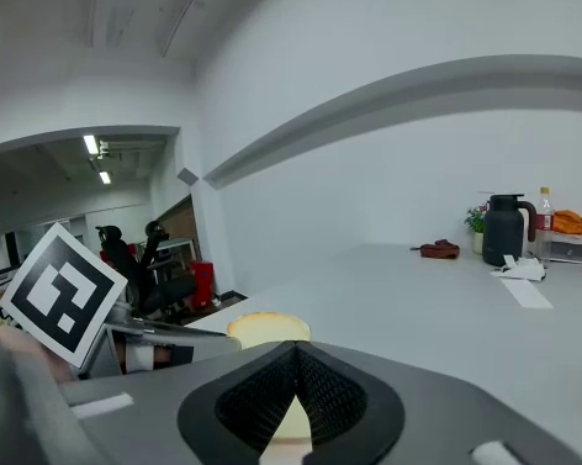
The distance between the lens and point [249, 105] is 1145 millimeters.
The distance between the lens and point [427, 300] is 313 millimeters.
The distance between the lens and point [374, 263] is 590 millimeters.
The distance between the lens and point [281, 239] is 1337 millimeters.
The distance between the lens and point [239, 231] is 1722 millimeters.
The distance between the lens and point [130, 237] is 4419 millimeters.
